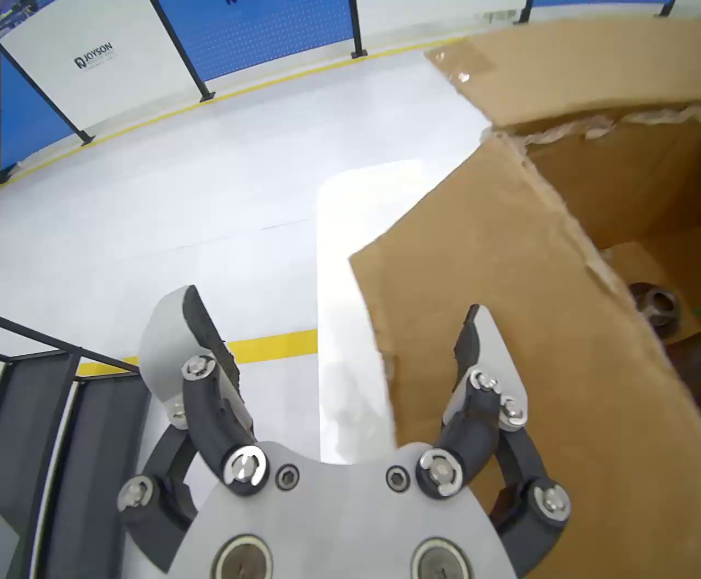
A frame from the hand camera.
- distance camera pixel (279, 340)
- Somewhere near 103.8 centimeters.
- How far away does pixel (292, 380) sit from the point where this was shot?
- Close to 95.5 centimeters.
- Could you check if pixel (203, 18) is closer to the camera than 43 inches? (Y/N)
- N
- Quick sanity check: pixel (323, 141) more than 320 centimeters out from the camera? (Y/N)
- N
